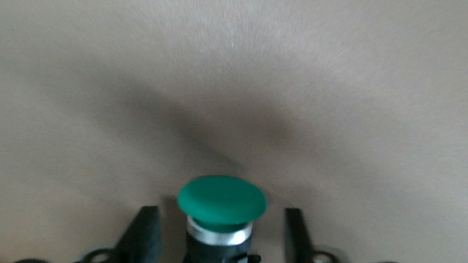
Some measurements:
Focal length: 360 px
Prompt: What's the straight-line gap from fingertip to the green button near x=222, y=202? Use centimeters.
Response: 1.7 cm

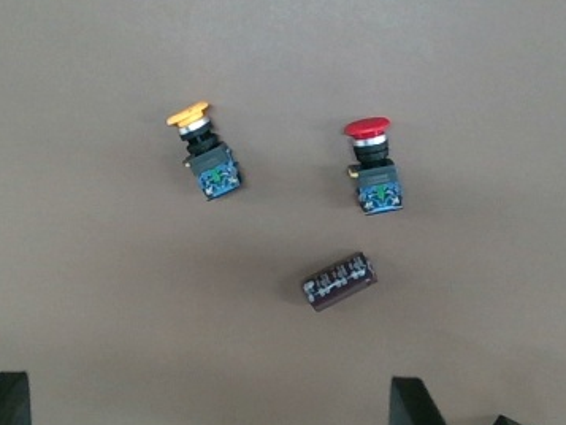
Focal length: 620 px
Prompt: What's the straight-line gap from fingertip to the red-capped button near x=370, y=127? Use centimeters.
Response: 38.0 cm

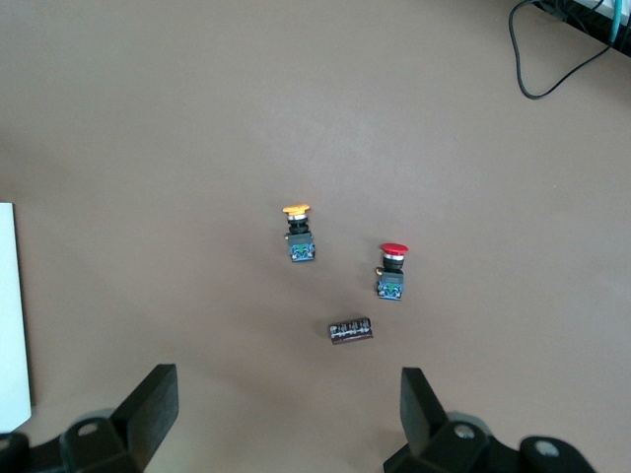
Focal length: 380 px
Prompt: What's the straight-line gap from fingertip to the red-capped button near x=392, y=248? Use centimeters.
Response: 40.5 cm

